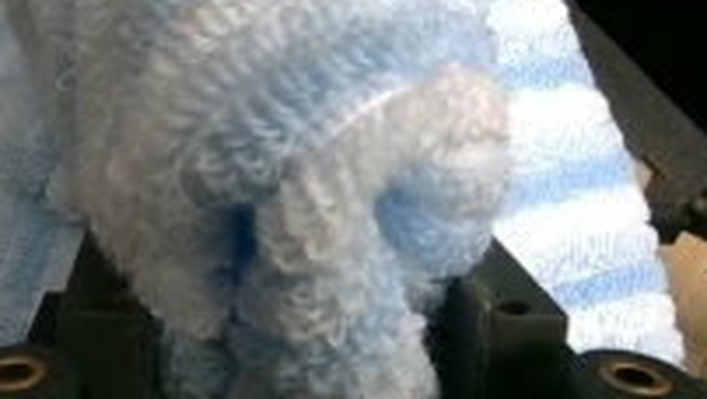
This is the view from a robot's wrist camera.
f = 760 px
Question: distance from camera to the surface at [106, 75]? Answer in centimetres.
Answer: 7.6 cm

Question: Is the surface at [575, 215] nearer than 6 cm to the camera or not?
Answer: Nope

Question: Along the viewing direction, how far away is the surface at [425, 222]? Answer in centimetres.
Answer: 7.9 cm

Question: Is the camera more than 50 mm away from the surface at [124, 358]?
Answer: Yep

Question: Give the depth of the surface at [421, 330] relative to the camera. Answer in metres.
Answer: 0.084 m

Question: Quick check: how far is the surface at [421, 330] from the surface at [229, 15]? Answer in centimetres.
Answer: 3.9 cm

